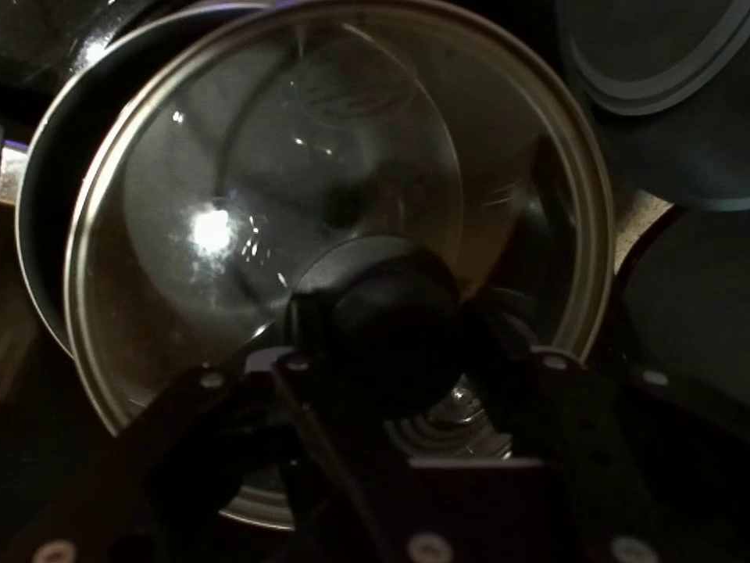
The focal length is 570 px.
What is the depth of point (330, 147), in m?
0.19
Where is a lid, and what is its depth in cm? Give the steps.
Location: (355, 118)
Opposite edges: (72, 238), (598, 154)
Size in pixels = √((598 - 72)² + (238 - 154)²) = 533 px
True size ≈ 17.4 cm
Depth = focal length × true size / size in pixels = 570 × 17.4 / 533 = 18.6 cm
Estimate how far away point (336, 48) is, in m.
0.18
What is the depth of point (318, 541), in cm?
8.1
